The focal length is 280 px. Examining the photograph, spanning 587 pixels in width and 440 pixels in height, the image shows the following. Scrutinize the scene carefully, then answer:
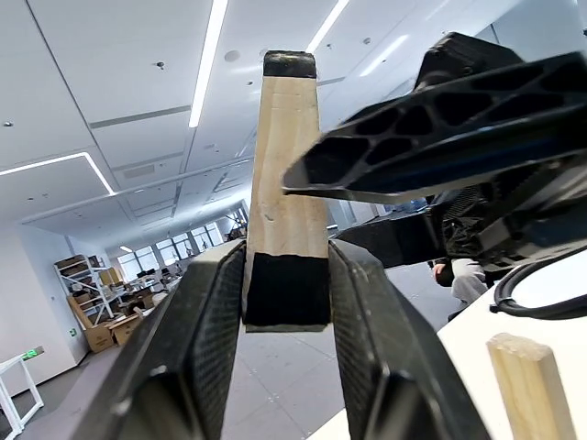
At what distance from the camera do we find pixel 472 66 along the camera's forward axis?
0.367 feet

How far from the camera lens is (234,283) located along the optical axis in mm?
79

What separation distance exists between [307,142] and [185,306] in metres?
0.082

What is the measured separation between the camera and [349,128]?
80 mm

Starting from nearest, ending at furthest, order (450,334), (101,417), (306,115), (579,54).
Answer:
(101,417)
(579,54)
(306,115)
(450,334)

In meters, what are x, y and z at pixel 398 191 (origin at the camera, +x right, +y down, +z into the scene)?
(0.028, -0.012, 0.075)

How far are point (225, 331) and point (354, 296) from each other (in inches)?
1.30

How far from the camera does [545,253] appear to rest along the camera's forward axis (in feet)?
0.331

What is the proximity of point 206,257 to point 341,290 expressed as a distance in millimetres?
38

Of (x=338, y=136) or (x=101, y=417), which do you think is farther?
(x=338, y=136)

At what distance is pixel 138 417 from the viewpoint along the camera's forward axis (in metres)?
0.045

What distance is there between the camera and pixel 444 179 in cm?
7.2

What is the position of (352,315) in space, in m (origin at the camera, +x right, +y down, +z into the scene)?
(0.013, 0.018, 0.062)

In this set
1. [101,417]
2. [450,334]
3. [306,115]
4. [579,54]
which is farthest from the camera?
[450,334]

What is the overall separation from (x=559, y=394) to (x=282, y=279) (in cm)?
21.3

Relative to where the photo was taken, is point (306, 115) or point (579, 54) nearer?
point (579, 54)

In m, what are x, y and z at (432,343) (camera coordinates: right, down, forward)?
(0.028, 0.022, 0.055)

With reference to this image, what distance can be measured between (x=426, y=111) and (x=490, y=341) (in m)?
0.200

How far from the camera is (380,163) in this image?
0.246 feet

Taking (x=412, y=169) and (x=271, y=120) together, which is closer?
(x=412, y=169)

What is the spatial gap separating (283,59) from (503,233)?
0.396 ft

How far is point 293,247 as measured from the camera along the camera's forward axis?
0.300 ft

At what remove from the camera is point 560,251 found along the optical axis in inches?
3.91
